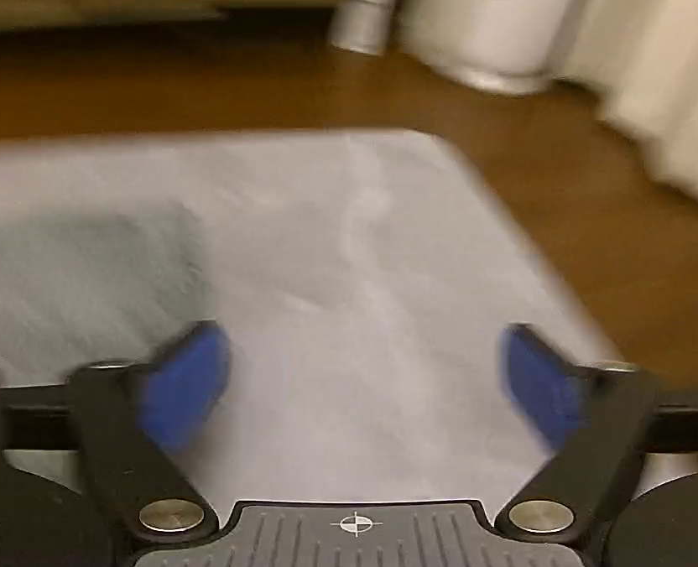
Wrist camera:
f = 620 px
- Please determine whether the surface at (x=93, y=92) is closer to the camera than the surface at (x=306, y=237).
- no
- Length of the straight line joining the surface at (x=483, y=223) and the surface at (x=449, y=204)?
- About 20 millimeters apart.
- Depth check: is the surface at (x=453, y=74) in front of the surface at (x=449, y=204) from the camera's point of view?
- no
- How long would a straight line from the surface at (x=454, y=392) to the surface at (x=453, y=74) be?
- Close to 1354 millimeters.
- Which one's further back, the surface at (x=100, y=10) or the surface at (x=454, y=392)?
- The surface at (x=100, y=10) lies farther out.
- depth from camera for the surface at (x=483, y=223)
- Approximately 312 millimeters.
